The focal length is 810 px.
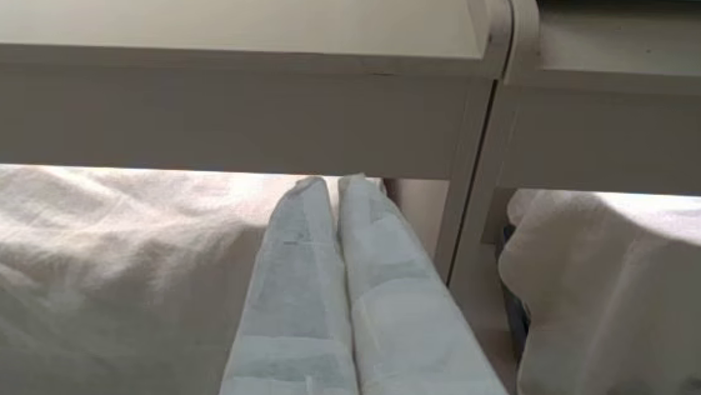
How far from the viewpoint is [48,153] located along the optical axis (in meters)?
0.561

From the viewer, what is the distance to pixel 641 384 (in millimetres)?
895

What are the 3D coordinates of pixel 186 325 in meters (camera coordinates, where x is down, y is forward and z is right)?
(0.132, 0.824, -0.171)

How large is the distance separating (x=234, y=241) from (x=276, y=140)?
261 mm

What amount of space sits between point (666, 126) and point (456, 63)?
0.490 feet

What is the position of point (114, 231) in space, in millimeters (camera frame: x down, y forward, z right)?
(35, 822, -246)

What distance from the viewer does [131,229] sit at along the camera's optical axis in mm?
823

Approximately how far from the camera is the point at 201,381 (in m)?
0.833

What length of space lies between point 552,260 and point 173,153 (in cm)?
48.6

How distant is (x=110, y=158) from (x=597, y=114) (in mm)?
331

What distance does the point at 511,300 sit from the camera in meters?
1.014

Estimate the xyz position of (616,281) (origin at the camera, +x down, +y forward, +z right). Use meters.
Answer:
(0.085, 0.839, 0.261)

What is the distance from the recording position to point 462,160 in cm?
58.8

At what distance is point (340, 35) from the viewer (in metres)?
0.536

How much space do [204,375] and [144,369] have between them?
0.068 m

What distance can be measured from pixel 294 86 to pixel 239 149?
6.5 cm

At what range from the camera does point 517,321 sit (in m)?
0.999

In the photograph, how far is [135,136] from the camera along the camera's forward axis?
555mm
